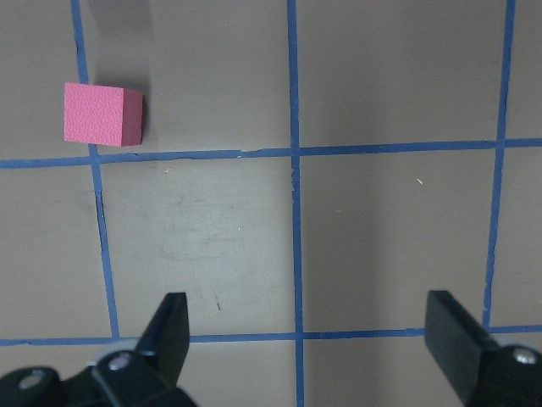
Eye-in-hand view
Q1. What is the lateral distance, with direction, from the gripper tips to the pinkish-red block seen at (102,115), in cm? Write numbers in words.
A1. left by twenty centimetres

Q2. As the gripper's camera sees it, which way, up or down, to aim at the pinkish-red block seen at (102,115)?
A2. up

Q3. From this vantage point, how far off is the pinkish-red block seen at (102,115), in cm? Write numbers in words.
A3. forty centimetres

